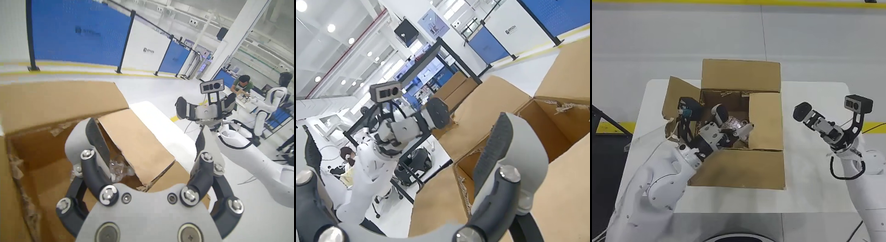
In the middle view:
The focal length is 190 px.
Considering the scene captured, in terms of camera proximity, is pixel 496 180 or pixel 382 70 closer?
pixel 496 180

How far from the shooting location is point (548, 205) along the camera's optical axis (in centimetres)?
22.7

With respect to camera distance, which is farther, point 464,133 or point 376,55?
point 376,55

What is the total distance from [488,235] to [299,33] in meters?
4.98

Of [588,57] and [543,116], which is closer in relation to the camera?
[588,57]

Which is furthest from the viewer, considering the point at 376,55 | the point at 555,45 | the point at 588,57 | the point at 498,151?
the point at 376,55

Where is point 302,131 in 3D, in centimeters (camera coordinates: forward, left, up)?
(9.6, 8.0, -0.7)

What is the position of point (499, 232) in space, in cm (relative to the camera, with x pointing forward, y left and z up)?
(6.9, -1.9, -3.8)

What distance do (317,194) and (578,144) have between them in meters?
0.30

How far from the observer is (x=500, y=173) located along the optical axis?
0.270 ft

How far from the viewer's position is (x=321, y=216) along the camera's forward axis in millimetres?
60

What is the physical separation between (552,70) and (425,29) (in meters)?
4.06

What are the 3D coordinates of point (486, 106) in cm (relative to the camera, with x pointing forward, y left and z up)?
(49.2, -10.7, 3.1)

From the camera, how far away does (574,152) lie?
0.859 ft

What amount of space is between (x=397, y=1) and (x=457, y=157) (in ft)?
13.75

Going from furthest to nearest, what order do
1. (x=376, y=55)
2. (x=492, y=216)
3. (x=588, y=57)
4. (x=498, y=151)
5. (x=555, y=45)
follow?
(x=376, y=55), (x=555, y=45), (x=588, y=57), (x=498, y=151), (x=492, y=216)

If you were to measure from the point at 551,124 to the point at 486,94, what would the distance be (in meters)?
0.16

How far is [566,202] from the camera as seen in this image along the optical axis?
0.21m

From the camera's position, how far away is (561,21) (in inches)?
104.08

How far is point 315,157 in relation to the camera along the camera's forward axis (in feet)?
0.30

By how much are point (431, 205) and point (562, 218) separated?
23.1cm

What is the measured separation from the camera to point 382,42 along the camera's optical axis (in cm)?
543.9

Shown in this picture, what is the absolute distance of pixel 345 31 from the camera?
4471mm
